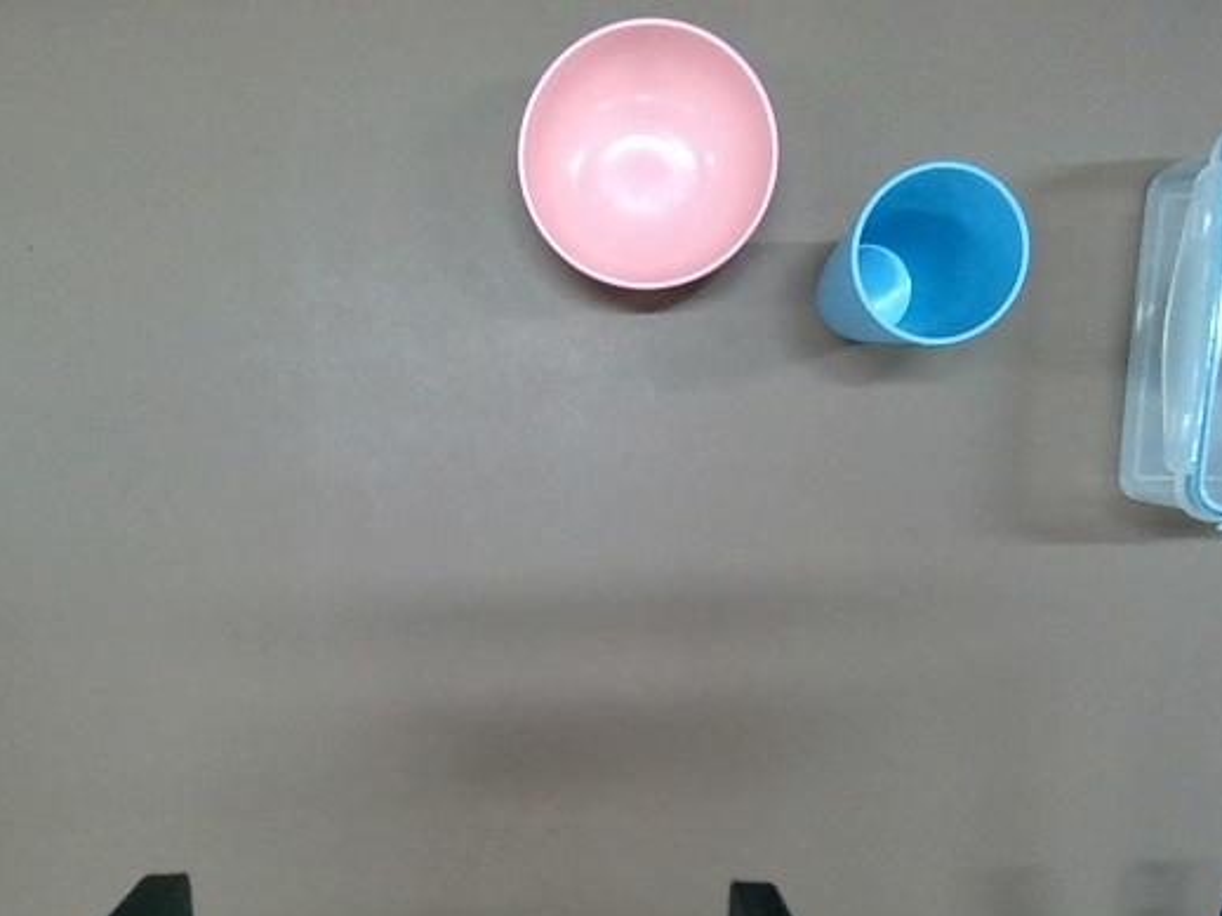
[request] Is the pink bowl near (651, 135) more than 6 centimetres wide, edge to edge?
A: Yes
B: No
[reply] A: Yes
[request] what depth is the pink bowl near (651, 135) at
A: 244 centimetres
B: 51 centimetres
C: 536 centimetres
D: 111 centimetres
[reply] B: 51 centimetres
